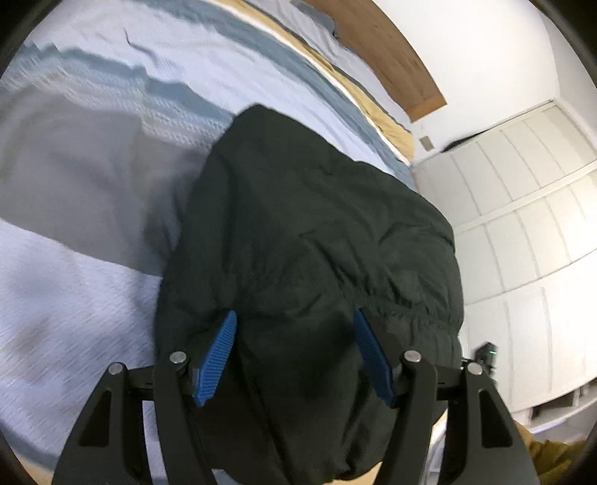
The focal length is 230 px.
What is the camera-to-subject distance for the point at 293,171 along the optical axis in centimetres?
17.2

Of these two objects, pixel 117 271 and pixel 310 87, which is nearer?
pixel 117 271

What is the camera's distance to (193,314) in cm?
11.9

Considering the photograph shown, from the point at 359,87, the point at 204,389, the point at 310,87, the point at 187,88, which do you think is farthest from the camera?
the point at 359,87

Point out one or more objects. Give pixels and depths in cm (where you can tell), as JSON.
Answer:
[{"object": "large dark padded garment", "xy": [309, 243], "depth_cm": 13.9}, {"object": "wooden headboard", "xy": [392, 48]}, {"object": "bed cover", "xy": [74, 186]}]

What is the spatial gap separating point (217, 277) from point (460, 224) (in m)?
1.781

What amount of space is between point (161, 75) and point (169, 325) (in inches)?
12.93

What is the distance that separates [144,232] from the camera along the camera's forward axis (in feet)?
0.541

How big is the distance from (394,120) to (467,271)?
3.575ft

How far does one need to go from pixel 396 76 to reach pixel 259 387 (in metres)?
1.647

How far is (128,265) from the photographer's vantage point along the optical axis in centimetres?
14.7

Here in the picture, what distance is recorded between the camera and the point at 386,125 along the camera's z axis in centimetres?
101.6

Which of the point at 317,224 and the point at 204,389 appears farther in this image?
the point at 317,224

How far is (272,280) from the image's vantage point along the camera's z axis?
127 mm

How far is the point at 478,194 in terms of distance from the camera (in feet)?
4.224

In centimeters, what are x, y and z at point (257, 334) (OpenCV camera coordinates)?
(-2.1, 4.3, 11.3)

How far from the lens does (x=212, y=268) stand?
13.0cm

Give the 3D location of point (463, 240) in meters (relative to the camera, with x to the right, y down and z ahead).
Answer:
(1.193, -0.074, 1.331)
